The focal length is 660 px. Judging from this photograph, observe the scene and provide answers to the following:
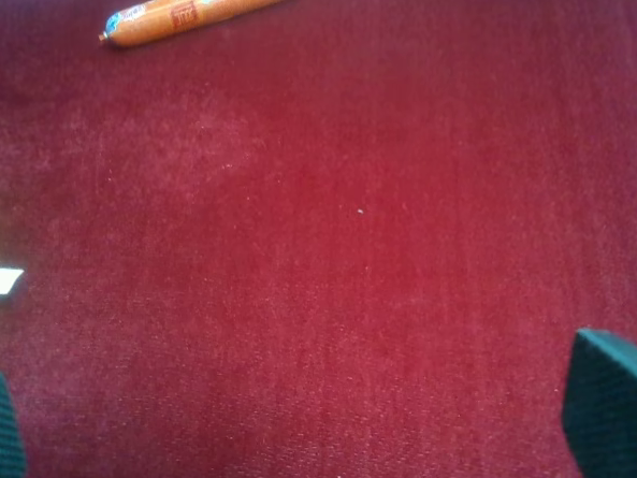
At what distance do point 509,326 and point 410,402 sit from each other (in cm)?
7.5

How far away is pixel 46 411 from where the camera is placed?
382 millimetres

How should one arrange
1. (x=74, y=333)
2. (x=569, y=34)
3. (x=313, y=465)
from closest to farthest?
(x=313, y=465) → (x=74, y=333) → (x=569, y=34)

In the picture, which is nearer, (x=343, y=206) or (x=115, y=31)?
(x=343, y=206)

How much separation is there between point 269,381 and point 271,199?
133 mm

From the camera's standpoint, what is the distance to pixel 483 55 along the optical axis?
0.51m

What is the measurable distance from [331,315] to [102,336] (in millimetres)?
141

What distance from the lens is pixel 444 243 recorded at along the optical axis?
1.377 feet

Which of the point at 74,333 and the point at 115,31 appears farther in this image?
the point at 115,31

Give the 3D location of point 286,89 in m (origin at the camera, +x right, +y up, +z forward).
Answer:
(-0.025, 0.115, 0.512)

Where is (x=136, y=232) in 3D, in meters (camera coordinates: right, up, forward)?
(-0.123, 0.004, 0.448)

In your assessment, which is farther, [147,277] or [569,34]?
[569,34]

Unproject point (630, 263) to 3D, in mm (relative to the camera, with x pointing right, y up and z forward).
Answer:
(188, -15, 398)

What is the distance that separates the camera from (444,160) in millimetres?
457

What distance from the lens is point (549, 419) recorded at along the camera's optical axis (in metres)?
0.35

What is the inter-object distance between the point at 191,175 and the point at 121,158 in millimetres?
58

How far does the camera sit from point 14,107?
529mm

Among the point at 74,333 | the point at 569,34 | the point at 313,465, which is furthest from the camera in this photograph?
the point at 569,34

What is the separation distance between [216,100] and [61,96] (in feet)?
0.41

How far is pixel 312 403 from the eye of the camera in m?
0.37

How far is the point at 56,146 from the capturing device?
19.72 inches

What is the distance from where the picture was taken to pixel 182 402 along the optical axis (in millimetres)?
377

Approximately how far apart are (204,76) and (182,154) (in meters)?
0.08
